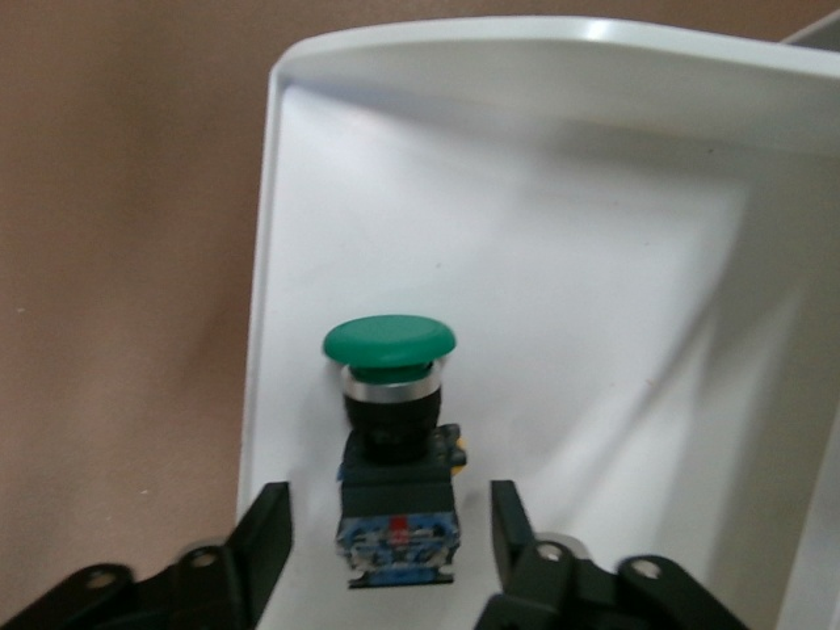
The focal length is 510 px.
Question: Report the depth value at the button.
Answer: 152 mm.

